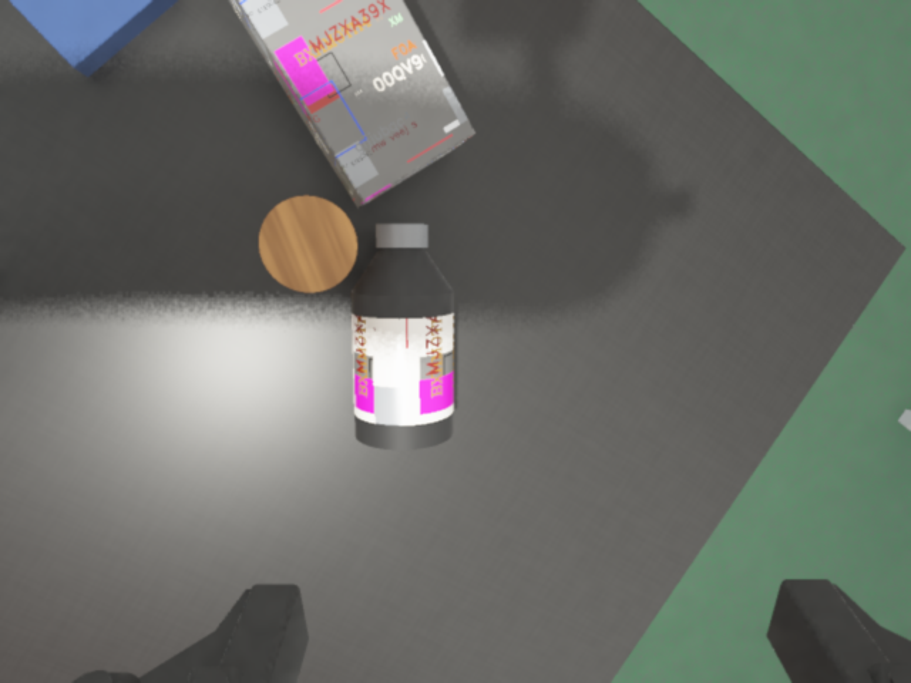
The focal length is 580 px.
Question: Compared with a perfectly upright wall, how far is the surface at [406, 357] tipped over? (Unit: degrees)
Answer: 87°

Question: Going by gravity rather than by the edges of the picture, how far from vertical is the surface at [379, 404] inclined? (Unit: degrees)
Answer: 55°

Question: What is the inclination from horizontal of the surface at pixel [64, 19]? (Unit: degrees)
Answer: 0°

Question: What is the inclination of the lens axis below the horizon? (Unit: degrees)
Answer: 75°

